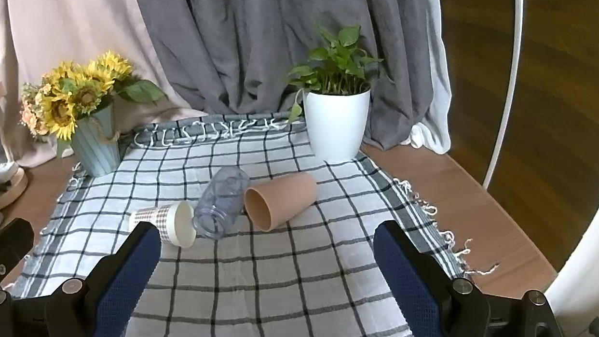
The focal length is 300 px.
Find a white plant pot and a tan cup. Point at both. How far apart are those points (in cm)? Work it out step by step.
White plant pot: at (335, 119), depth ≈ 56.9 cm
Tan cup: at (271, 203), depth ≈ 43.2 cm
Difference in the image plane ≈ 18.5 cm
Depth difference = 56.9 - 43.2 = 13.7 cm
Distance = √(difference in the image plane² + depth difference²) = √(18.5² + 13.7²) = 23.0 cm
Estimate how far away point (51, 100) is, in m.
0.47
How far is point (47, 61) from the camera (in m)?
0.59
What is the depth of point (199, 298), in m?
0.35
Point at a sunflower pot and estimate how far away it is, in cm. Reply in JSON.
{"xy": [94, 139], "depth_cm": 59.2}
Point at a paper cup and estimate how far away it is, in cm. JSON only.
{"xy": [172, 220], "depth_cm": 40.8}
